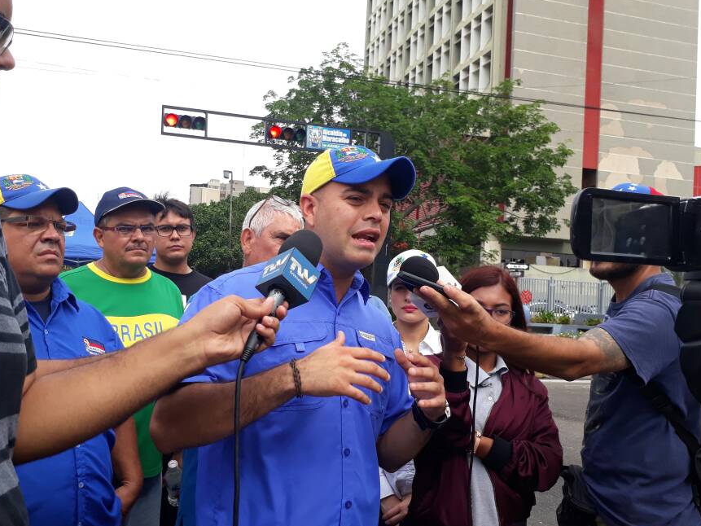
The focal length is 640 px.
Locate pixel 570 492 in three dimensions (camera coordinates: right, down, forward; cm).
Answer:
(100, 104, 290)

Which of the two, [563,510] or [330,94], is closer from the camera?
[563,510]

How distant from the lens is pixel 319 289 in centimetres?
220

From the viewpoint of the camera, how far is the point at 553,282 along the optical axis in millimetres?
32071

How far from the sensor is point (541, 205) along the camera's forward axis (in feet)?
83.3

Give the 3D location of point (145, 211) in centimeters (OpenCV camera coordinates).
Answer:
(-132, -33, 405)

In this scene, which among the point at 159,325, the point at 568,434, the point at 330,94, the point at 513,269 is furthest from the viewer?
the point at 513,269

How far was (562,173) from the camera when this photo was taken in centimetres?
3729

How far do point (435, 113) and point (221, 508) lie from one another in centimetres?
2470

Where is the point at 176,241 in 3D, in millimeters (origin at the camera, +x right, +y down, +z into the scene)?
(-1408, -174, 5096)

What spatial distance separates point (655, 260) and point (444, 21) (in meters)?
45.1

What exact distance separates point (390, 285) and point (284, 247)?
6.88 ft

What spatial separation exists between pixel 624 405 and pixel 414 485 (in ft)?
3.10

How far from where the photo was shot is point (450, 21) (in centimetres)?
4294

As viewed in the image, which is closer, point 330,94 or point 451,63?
point 330,94

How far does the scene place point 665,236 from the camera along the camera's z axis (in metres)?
1.78

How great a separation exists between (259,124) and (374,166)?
18931 mm

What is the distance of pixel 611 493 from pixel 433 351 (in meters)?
1.52

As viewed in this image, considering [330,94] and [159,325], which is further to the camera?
[330,94]

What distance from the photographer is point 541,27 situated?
3720 centimetres

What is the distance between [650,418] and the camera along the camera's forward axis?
263cm

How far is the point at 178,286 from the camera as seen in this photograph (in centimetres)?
511

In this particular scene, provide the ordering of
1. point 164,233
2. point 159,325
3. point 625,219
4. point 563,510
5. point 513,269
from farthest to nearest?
1. point 513,269
2. point 164,233
3. point 159,325
4. point 563,510
5. point 625,219
